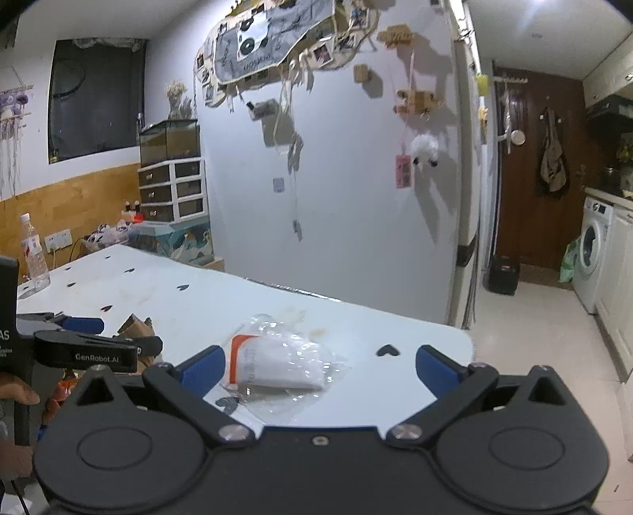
what's the gap in depth from the point at (185, 101) to the point at (557, 208)
Give it in millimeters. Number only.
915
Does the point at (357, 29) appear deeper in the image than the point at (260, 134)? Return a boolean.
False
Give me the depth of the point at (307, 197). Give it in millimeters. Number only.
1060
Is the point at (486, 59) further away from the camera than the point at (427, 103)? Return a boolean.
True
Estimate the true distance between the point at (185, 101) and the point at (357, 29). Give it in millimeters. Number only.
942
